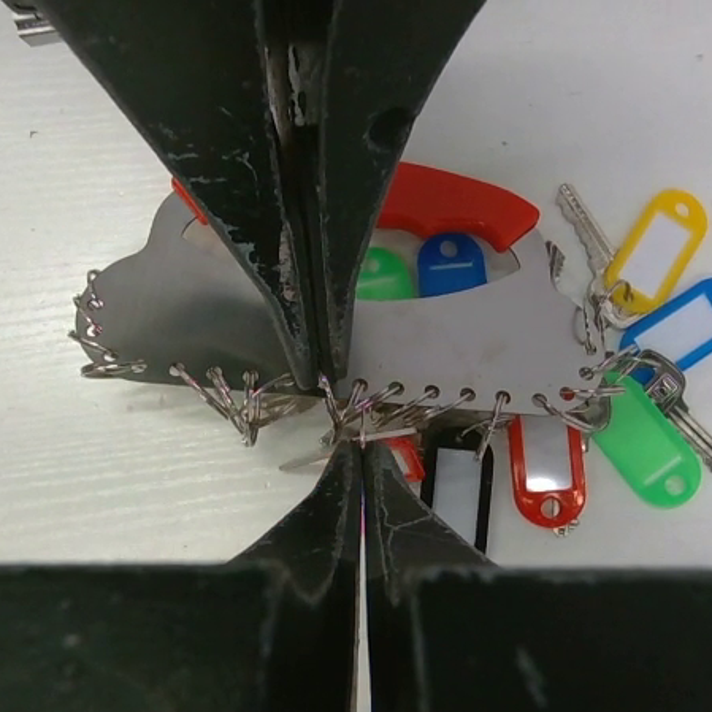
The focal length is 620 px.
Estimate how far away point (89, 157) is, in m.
0.204
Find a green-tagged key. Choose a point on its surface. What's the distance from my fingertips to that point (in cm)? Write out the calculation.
Where the fingertips would meet: at (365, 452), depth ~ 14.9 cm
Green-tagged key: at (643, 443), depth ~ 19.7 cm
Forward = object depth - fingertip depth = 19.7 - 14.9 = 4.8 cm
Right of the fingertips ~ 8.8 cm
Down from the fingertips ~ 0.3 cm
Straight-line distance = sqrt(forward**2 + right**2 + down**2) = sqrt(4.8**2 + 8.8**2 + 0.3**2) = 10.0 cm
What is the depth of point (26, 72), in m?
0.207
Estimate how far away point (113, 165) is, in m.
0.204
